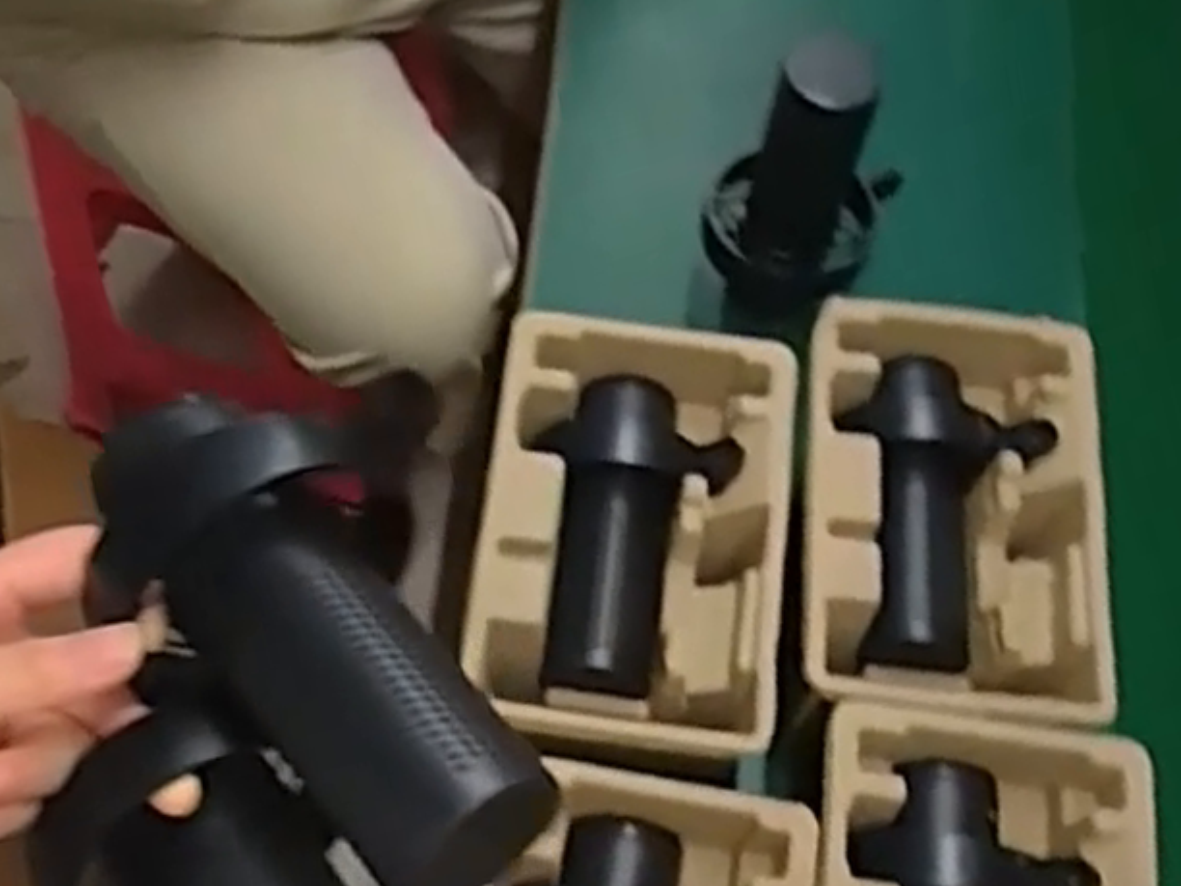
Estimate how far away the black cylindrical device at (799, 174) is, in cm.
79.4
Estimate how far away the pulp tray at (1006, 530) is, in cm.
72.4
